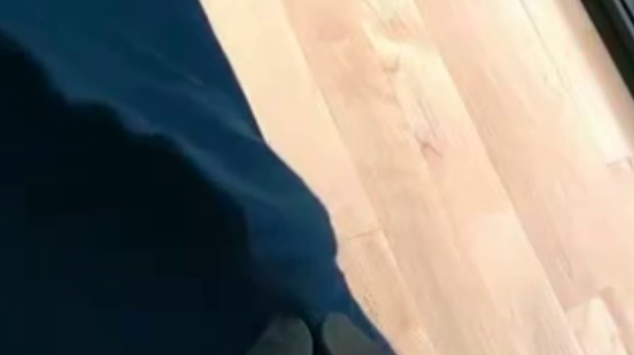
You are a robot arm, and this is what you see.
how much further back is point (596, 228) compared to point (142, 273)
Give it in cm. Format: JSON
=> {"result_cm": 18.1}
Would point (19, 85) be farther from the viewpoint than point (382, 182)? Format: JSON
=> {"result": false}
What is the depth value of point (307, 115), in cm? Format: JSON
=> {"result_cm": 33.9}
the depth at point (622, 307), in cm? Format: JSON
=> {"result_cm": 39.6}
Kindly provide the distance between point (382, 182) and point (622, 307). Give it in cm. Format: JSON
=> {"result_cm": 17.1}
How much distance separates the camera from point (49, 15), in cm? Format: JSON
=> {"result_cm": 27.1}
What's the straight distance from point (596, 228) over to point (142, 273), in cm? Format: JSON
=> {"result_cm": 29.4}
